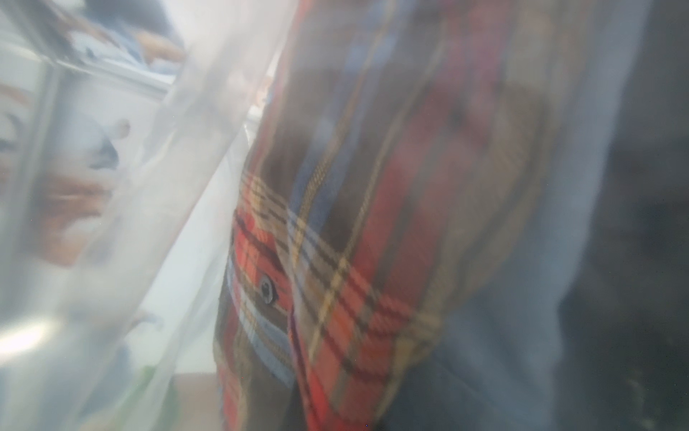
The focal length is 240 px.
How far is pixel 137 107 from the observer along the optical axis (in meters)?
0.57

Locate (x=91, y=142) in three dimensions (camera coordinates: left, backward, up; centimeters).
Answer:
(52.6, -52.0, 15.4)

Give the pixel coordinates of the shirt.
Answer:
(354, 279)

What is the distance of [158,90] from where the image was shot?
58.4cm

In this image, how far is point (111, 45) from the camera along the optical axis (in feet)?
1.59

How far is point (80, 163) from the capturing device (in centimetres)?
50.9

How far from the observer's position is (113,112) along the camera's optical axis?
544 mm

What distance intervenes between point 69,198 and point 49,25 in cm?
30.2

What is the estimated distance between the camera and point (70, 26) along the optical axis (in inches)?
17.69

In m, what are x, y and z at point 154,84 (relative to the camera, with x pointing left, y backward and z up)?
(0.428, -0.574, 0.298)

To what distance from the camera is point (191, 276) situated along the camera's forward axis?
60.2cm

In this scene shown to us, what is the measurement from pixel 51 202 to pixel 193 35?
0.42 metres

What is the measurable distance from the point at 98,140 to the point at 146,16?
275mm

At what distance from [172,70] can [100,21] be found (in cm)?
12.6

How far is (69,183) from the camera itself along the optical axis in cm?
49.7
